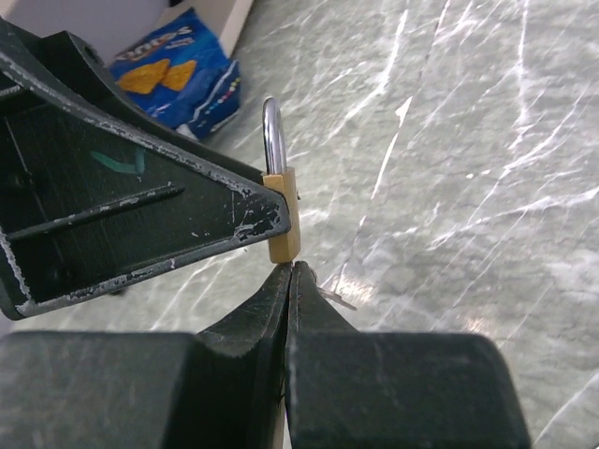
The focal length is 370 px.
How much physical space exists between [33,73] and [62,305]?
0.220ft

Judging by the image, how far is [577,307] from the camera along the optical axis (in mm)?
198

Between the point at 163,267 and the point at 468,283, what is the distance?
0.190m

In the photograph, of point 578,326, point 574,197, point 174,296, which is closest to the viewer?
point 578,326

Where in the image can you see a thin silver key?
[333,297]

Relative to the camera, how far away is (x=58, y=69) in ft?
0.492

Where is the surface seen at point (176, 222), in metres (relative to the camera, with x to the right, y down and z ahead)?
(-0.041, 0.000, 0.116)

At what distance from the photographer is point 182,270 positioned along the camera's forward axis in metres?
0.388

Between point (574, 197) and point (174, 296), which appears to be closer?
point (574, 197)

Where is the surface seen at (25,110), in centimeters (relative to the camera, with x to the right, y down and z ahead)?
(-8.4, -3.3, 10.9)

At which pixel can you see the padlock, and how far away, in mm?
(287,249), 129 mm

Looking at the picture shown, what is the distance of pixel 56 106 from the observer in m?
0.102

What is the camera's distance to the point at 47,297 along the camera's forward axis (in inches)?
4.23

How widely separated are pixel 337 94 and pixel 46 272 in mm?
316

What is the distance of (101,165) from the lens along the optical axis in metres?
0.113

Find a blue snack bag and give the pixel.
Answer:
(182, 79)

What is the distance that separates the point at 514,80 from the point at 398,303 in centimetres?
18.6

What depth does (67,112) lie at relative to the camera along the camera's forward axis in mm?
103

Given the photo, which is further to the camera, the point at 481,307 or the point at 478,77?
the point at 478,77

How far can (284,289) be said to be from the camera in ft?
0.357
